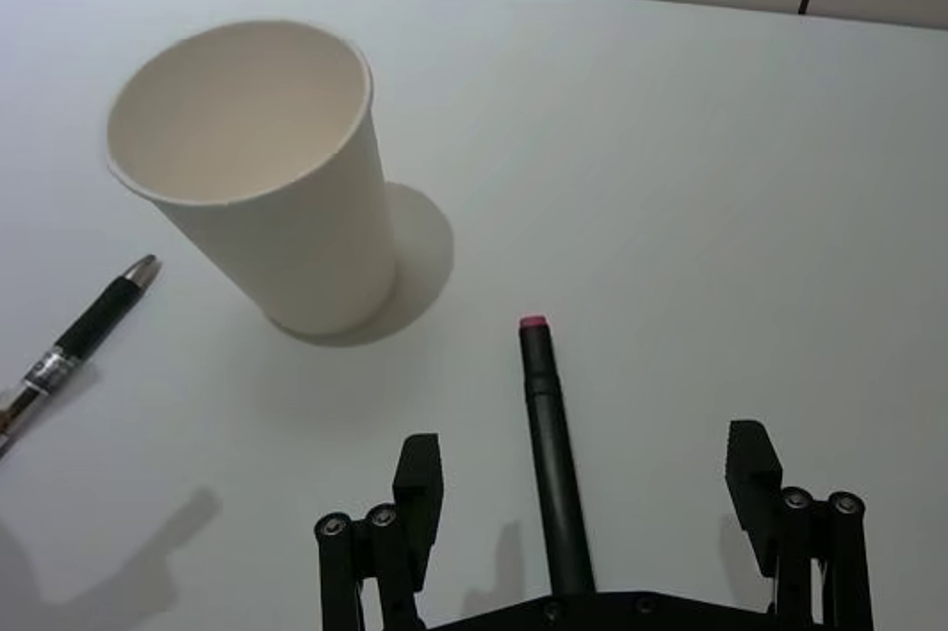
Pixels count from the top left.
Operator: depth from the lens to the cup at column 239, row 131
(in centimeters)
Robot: 27.7 centimeters
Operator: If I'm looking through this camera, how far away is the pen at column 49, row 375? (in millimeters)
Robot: 289 millimeters
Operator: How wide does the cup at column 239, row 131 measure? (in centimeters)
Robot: 11.5 centimeters
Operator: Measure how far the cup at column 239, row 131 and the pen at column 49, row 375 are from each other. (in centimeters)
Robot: 13.2 centimeters
